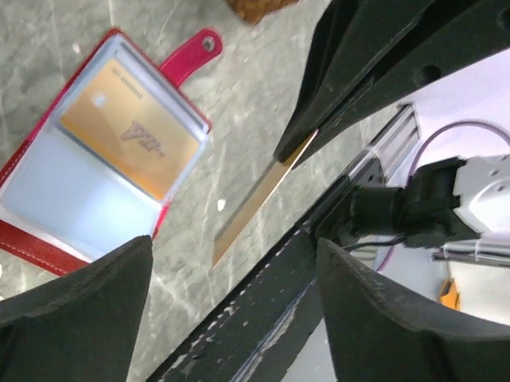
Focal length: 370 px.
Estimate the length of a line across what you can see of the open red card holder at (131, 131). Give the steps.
True span ≈ 19.4 cm
Edges: (31, 263), (209, 29)
Apparent span = √((209 − 31)² + (263 − 29)²) = 294 px
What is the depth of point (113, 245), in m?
0.234
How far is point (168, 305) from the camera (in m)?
0.287
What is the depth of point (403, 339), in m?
0.071
